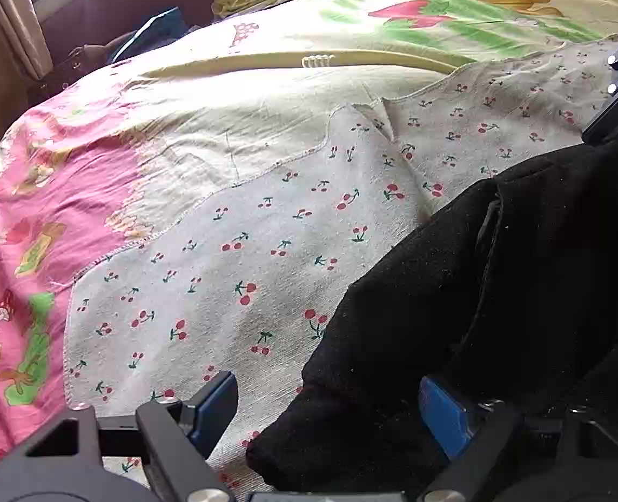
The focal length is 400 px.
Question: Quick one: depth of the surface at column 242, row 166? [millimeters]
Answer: 321 mm

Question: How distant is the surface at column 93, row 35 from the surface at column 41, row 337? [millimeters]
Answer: 1623 mm

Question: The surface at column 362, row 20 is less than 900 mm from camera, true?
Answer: yes

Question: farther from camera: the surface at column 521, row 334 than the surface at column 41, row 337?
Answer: no

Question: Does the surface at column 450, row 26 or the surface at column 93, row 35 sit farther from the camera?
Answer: the surface at column 93, row 35

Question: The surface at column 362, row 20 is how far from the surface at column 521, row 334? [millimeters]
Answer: 532 mm

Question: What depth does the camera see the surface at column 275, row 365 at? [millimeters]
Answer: 190 mm

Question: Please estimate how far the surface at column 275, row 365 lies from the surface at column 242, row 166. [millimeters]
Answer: 185 mm

